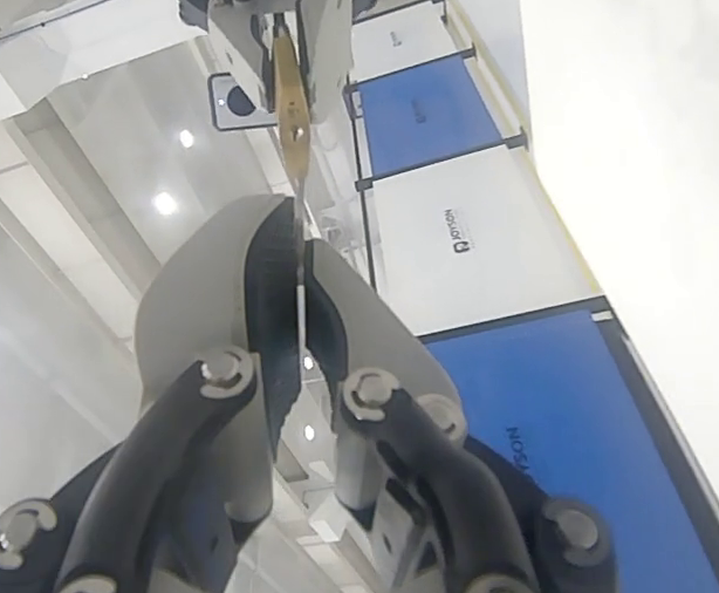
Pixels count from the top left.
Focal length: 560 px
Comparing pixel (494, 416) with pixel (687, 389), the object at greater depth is pixel (494, 416).
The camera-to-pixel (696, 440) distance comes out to 0.51 m.
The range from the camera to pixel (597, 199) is 0.60 m.
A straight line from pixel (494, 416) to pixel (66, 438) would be 3.06 m long.
